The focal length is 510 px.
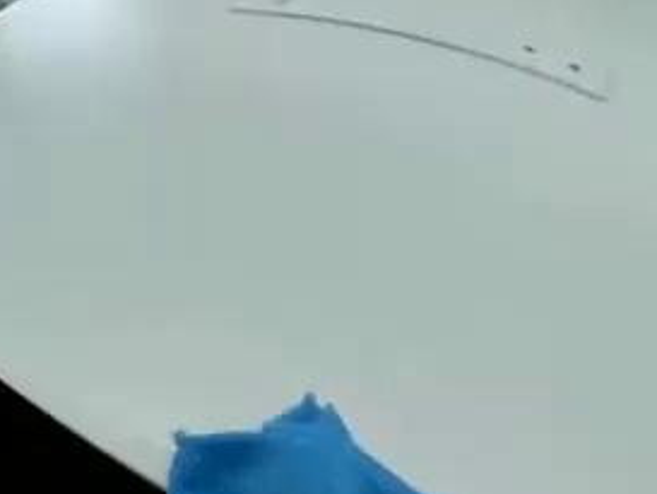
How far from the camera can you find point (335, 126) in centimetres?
26.7

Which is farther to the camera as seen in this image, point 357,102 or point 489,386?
point 357,102

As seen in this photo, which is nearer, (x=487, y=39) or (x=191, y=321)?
(x=191, y=321)

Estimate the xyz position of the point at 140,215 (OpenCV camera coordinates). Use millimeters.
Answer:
(-86, -18, 227)

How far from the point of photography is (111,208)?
233mm

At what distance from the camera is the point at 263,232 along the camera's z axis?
21.4cm

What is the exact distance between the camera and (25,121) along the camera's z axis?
312 mm

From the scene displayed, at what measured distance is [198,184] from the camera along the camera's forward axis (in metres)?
0.24

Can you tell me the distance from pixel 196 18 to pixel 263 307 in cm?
32.2

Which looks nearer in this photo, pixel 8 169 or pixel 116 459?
pixel 116 459

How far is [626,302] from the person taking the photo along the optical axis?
188mm

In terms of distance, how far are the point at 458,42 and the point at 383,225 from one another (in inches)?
8.20

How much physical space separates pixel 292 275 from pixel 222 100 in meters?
0.15

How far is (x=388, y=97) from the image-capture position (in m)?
0.29

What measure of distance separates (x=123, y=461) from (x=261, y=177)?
14.3 centimetres

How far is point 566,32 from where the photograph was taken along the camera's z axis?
385 mm

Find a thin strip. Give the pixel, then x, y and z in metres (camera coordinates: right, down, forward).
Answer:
(439, 42), at (0.079, -0.154, 0.347)

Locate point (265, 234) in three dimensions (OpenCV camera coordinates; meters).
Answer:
(-0.026, -0.005, 0.213)
